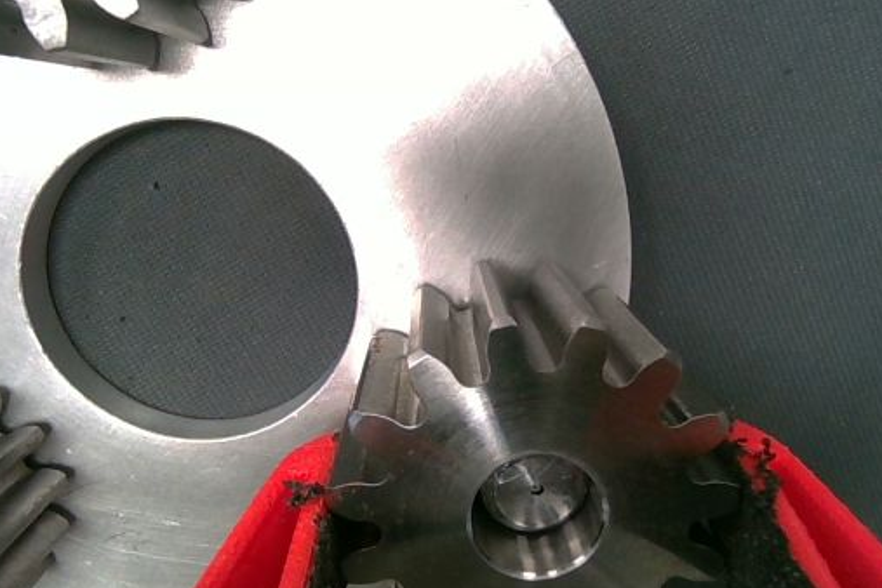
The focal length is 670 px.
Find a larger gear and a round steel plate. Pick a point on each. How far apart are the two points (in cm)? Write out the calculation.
Larger gear: at (533, 517), depth ≈ 8.2 cm
Round steel plate: at (477, 152), depth ≈ 10.1 cm
Difference in the image plane ≈ 4.8 cm
Depth difference = 10.1 - 8.2 = 1.9 cm
Distance = sqrt(difference in the image plane^2 + depth difference^2) = sqrt(4.8^2 + 1.9^2) = 5.2 cm
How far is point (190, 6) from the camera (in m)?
0.088
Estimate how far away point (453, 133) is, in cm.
10.0
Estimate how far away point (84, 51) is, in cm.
7.4
